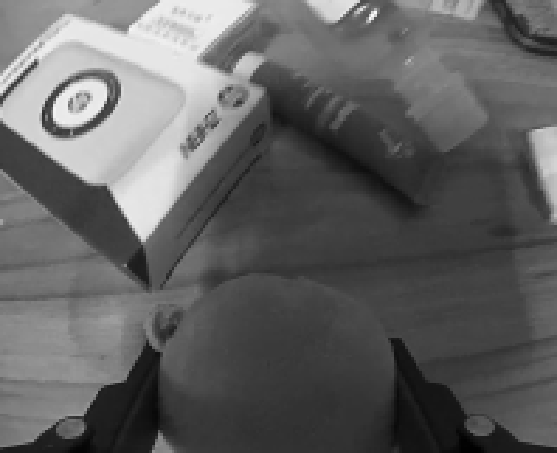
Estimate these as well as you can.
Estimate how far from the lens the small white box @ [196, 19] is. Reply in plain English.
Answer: The estimated depth of the small white box @ [196, 19] from the camera is 16.3 centimeters.
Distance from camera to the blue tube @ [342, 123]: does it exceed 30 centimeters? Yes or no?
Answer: no
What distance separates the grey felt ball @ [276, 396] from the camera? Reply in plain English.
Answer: From the lens, the grey felt ball @ [276, 396] is about 8.9 centimeters away.
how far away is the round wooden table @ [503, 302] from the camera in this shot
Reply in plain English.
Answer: Judging by eye, the round wooden table @ [503, 302] is 14.5 centimeters from the camera.
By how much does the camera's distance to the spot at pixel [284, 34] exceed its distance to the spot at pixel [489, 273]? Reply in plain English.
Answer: Behind the spot at pixel [489, 273], at a greater camera distance, sits the spot at pixel [284, 34], by 4.1 centimeters.
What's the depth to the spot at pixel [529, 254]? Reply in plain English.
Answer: The spot at pixel [529, 254] is at a depth of 15.4 centimeters.
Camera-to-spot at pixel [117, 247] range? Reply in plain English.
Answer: The image puts the spot at pixel [117, 247] at a depth of 12.5 centimeters.
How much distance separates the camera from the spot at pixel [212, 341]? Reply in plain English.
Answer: The spot at pixel [212, 341] has a depth from the camera of 9.5 centimeters.
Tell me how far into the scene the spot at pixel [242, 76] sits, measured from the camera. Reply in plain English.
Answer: Judging by eye, the spot at pixel [242, 76] is 16.7 centimeters from the camera.
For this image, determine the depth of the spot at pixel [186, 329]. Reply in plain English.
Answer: The depth of the spot at pixel [186, 329] is 9.9 centimeters.
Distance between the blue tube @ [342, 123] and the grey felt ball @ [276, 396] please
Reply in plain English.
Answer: The grey felt ball @ [276, 396] lies at a distance from the blue tube @ [342, 123] of about 10.8 centimeters.
